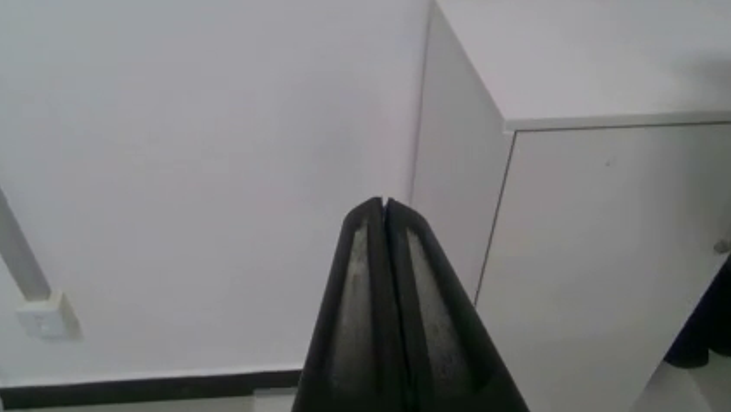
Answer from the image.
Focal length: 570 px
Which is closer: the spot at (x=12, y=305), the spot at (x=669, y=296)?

spot at (x=669, y=296)

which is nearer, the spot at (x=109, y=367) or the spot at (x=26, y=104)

spot at (x=26, y=104)

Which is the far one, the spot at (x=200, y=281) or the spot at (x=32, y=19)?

spot at (x=200, y=281)

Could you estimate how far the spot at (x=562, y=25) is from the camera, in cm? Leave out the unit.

48.0

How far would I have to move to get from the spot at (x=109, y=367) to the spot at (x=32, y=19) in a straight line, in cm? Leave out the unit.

54.9

